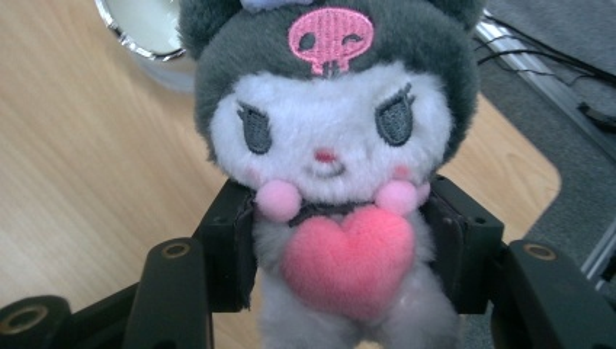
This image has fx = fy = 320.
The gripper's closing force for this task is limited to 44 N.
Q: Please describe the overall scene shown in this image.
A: A black gripper holds a plush character with a dark hood, a white face and a pink heart on its front. Beneath it is a light wood-coloured tabletop, with part of a round, shiny-rimmed container at the upper left. Grey flooring, dark cables and metal framing are visible beyond the table on the right.
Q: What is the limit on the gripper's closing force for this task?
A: The closing force is limited to 44 N.
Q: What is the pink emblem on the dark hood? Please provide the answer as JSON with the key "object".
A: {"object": "skull"}
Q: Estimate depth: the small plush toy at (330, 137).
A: 7.1 cm
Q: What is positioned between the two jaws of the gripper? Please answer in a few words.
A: A plush toy.
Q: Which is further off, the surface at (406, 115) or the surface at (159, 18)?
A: the surface at (159, 18)
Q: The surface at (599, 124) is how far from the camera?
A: 109.5 cm
